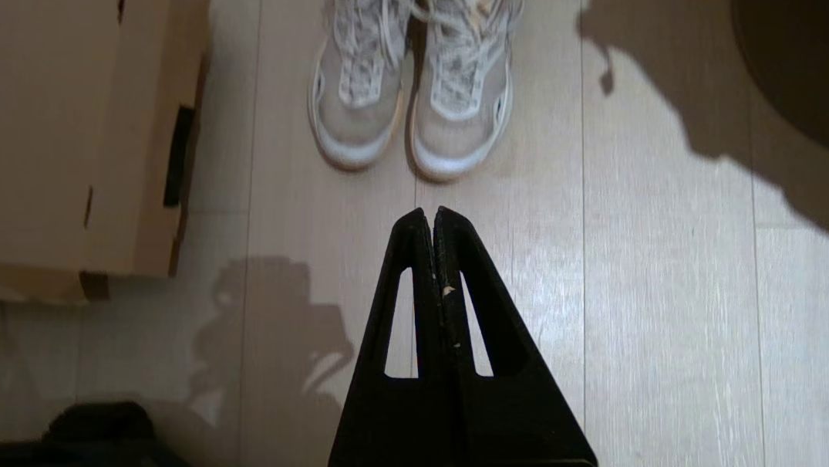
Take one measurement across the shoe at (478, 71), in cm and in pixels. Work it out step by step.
Real span ≈ 10.2 cm
Opposite edges: (423, 66), (510, 74)
Span in the image = √((510 − 423)² + (74 − 66)²) = 87 px
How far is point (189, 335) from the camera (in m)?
0.608
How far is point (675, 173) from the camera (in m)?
0.599
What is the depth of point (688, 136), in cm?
60.1
